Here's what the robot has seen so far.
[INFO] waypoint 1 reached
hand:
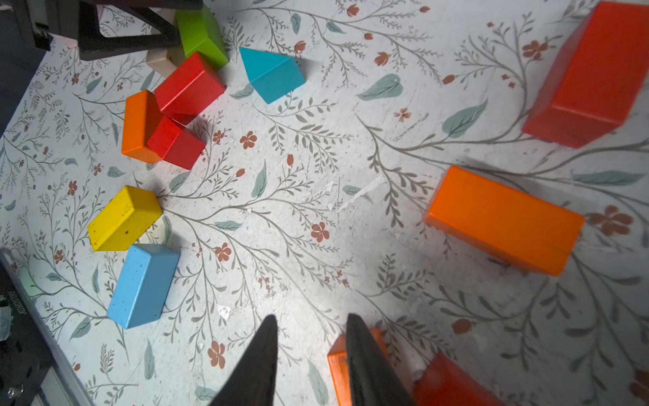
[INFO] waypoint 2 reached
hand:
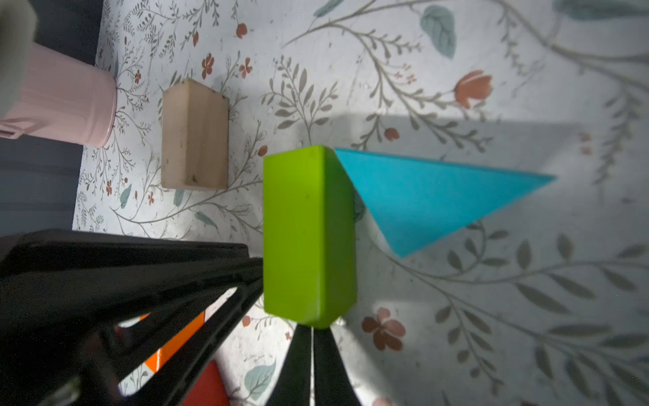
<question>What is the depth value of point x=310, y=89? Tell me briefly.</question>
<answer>Around 12.1 centimetres.</answer>
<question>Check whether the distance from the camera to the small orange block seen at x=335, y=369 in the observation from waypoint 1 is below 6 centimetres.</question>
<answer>nope</answer>
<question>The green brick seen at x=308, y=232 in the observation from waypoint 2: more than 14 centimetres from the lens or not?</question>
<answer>nope</answer>
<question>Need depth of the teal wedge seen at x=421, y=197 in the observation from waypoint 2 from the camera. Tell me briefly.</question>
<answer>6.2 centimetres from the camera.</answer>
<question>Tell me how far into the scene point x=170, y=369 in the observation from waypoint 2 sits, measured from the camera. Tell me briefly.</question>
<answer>7.9 centimetres.</answer>
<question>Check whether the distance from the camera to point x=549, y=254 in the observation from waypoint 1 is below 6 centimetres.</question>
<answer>nope</answer>
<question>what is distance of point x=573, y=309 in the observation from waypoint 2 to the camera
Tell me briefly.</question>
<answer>Depth: 6.7 centimetres.</answer>
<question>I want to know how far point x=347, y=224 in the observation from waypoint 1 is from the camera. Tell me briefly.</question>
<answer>I'd estimate 16.7 centimetres.</answer>
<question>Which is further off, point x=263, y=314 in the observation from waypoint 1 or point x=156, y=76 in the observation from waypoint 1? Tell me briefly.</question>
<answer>point x=156, y=76 in the observation from waypoint 1</answer>
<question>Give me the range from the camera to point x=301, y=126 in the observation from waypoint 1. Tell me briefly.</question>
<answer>Point x=301, y=126 in the observation from waypoint 1 sits about 19.5 centimetres away.</answer>
